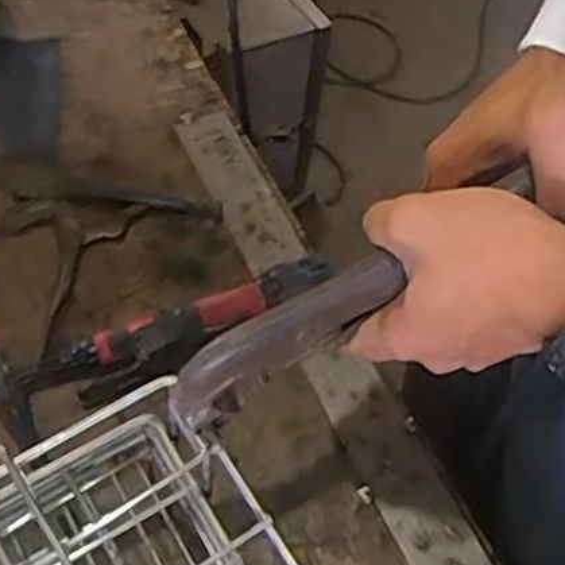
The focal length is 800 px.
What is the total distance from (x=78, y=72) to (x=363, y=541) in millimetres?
453

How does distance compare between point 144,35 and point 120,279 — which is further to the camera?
point 144,35

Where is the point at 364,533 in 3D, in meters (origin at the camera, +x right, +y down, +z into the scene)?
(0.050, 0.153, 0.492)

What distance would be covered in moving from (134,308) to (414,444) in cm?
20.9

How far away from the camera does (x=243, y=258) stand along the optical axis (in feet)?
1.930

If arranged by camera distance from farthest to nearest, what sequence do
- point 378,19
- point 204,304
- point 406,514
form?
point 378,19 → point 204,304 → point 406,514

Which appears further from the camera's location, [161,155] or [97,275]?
[161,155]

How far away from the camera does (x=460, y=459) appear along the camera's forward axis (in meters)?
0.511

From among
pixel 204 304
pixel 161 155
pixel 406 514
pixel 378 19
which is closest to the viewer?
pixel 406 514

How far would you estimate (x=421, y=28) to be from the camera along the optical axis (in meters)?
1.847

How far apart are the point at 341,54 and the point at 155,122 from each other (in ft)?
4.059

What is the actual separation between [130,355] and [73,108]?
248 mm

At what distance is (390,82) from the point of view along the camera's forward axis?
182.1 centimetres

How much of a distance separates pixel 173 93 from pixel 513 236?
44.3 centimetres

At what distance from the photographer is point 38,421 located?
0.511 metres

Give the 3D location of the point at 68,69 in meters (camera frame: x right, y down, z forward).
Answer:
(-0.184, -0.183, 0.685)

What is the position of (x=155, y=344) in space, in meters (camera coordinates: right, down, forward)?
(-0.084, 0.041, 0.532)

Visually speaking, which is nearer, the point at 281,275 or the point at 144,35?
the point at 281,275

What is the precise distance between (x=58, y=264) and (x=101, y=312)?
0.055 m

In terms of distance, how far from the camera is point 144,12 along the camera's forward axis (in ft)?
2.391

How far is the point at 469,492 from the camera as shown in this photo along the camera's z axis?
500mm

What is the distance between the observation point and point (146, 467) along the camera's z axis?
396 mm

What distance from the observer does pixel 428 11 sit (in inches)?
73.37
